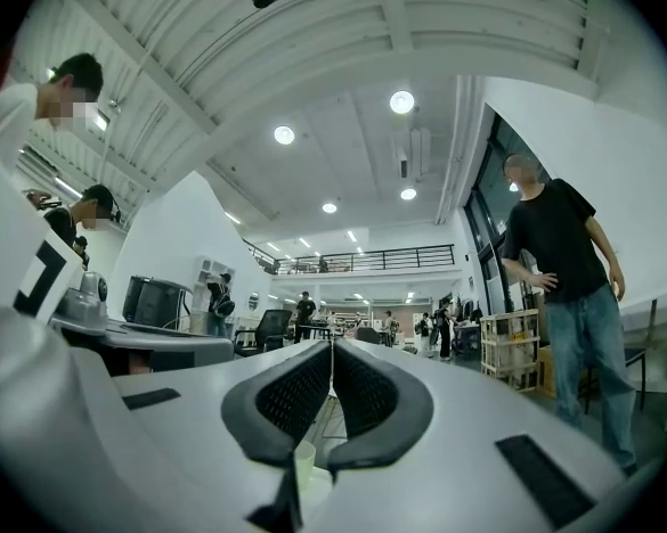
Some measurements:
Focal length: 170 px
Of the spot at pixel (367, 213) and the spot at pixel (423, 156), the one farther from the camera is the spot at pixel (367, 213).
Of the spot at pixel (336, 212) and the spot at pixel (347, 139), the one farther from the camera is the spot at pixel (336, 212).
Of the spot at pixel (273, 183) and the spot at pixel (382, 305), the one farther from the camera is the spot at pixel (382, 305).
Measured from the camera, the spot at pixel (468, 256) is four hundred thirty centimetres away.
